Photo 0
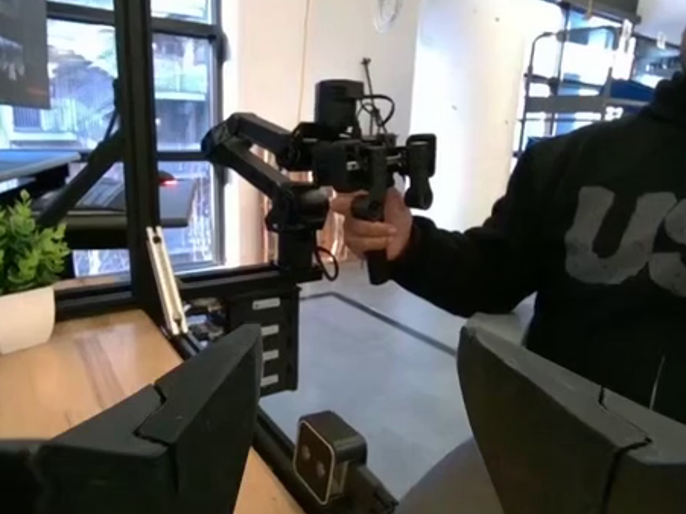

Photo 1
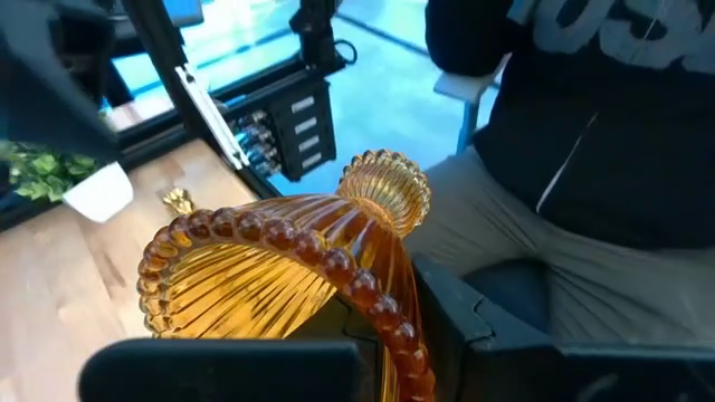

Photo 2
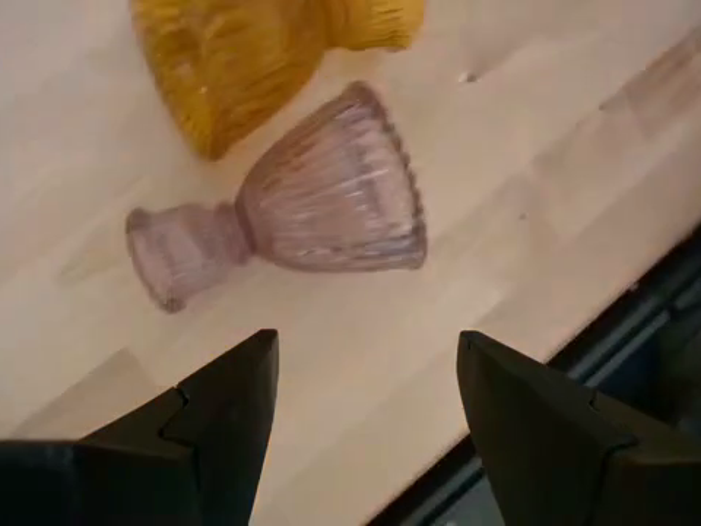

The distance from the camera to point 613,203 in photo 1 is 0.55 meters.
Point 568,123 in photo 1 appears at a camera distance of 0.55 meters.
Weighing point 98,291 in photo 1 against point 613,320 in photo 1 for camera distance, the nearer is point 98,291 in photo 1.
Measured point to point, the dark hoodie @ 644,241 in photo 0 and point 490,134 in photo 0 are 2.85 meters apart.
